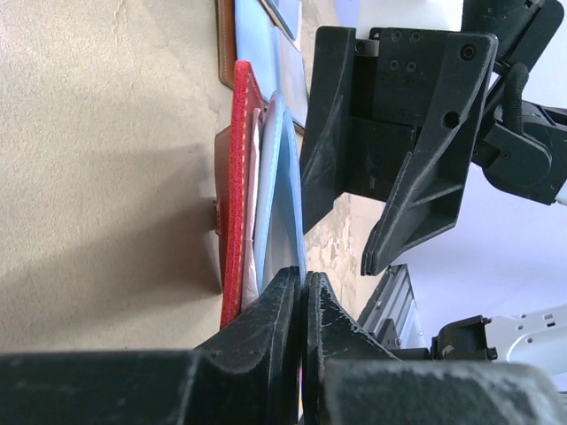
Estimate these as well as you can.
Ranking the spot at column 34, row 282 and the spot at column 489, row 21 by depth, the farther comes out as the spot at column 489, row 21.
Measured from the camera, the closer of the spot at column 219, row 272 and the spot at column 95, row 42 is the spot at column 95, row 42.
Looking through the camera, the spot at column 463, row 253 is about 68.2 centimetres away.
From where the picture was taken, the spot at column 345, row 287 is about 45.1 centimetres away.
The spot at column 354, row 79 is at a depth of 21.8 centimetres.
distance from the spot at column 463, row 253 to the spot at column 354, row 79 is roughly 57.1 centimetres
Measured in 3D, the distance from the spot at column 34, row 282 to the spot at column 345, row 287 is 34.3 centimetres.
